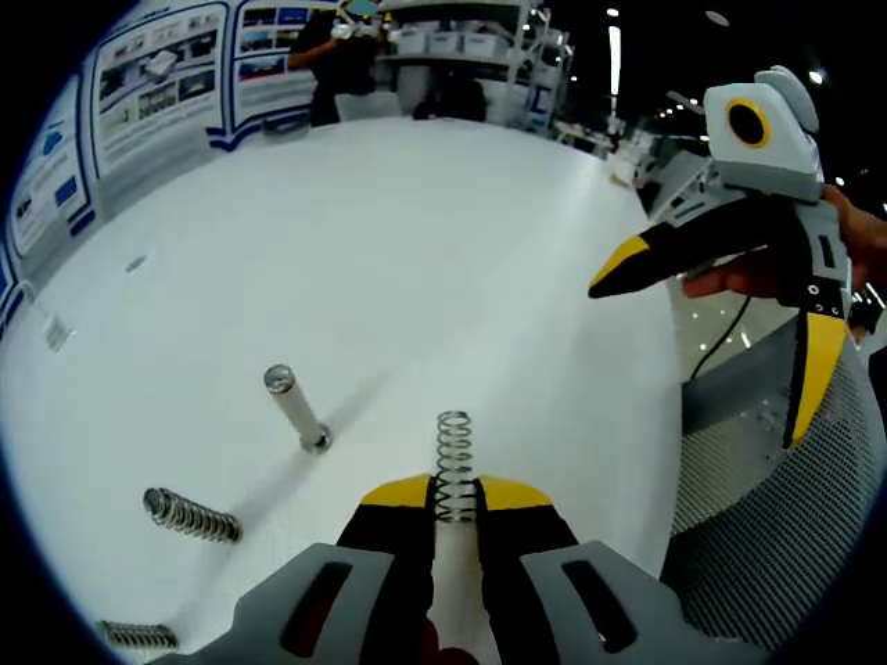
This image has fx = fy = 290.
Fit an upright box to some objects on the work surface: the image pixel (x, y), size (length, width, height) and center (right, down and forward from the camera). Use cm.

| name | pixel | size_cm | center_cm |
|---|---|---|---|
| silver metal rod | [280, 381] | [1.3, 1.2, 5.8] | [-6.1, 3.6, 11.2] |

